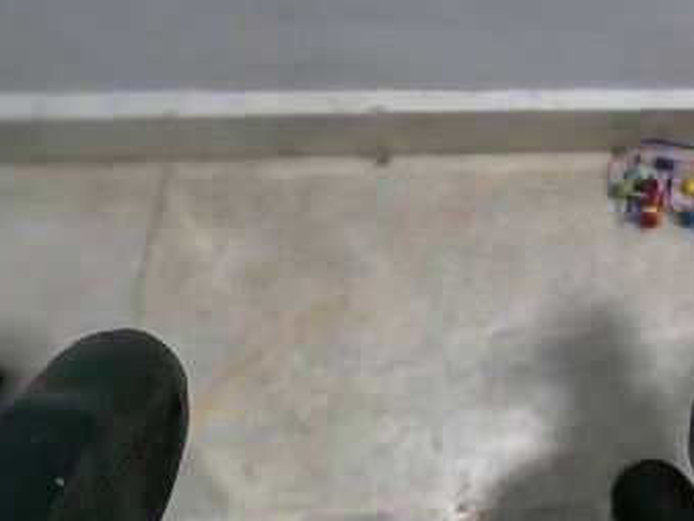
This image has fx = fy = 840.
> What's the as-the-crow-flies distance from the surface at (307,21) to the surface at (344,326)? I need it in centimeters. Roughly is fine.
About 25 centimeters, straight-line.
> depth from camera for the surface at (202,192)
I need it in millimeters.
Estimated at 702 millimeters.
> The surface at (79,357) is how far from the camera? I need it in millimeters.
The surface at (79,357) sits about 93 millimeters away.
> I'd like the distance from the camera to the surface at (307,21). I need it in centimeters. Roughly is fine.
Approximately 52 centimeters.
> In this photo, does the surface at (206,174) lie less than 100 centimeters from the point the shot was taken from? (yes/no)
Yes
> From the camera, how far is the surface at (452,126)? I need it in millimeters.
Its depth is about 655 millimeters.
